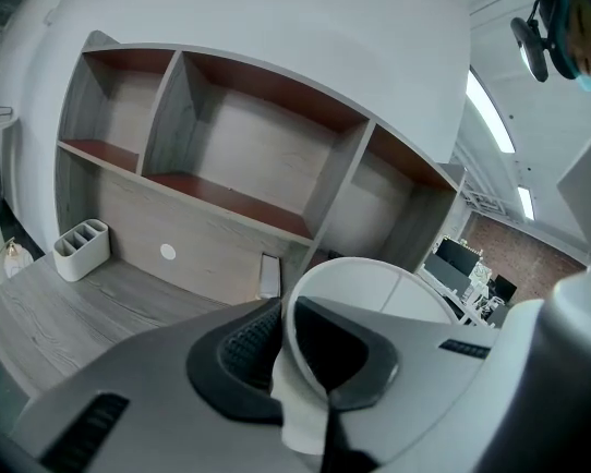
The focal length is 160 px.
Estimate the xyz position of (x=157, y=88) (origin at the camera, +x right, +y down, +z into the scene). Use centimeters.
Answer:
(-33.0, -35.1, 22.3)

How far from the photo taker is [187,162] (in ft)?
1.024

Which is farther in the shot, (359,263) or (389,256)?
(389,256)

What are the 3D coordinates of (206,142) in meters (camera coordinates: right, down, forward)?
(-0.198, -0.209, 0.301)

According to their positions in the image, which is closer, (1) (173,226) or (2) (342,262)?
(2) (342,262)

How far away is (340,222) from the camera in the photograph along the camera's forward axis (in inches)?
16.31

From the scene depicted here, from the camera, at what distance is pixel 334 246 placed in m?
0.440

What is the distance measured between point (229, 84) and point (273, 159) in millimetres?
187

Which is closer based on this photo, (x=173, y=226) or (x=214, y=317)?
(x=214, y=317)

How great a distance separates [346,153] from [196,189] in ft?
0.891

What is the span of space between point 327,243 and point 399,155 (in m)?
0.267

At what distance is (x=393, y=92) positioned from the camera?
0.288m

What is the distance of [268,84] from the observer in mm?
203

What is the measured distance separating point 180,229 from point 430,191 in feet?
2.131

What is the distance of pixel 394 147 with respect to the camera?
0.847ft

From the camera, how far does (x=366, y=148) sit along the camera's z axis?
33.8 cm

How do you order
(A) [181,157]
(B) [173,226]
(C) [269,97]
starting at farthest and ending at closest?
(B) [173,226] > (A) [181,157] > (C) [269,97]

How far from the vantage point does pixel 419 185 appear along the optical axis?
0.380 meters

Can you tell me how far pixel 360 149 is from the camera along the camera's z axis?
220 mm

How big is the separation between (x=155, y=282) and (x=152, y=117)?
0.467 m

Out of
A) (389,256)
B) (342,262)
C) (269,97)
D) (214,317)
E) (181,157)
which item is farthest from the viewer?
(389,256)

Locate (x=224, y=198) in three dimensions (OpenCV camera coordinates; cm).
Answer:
(-12.9, -6.7, 27.4)

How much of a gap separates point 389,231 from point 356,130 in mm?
313
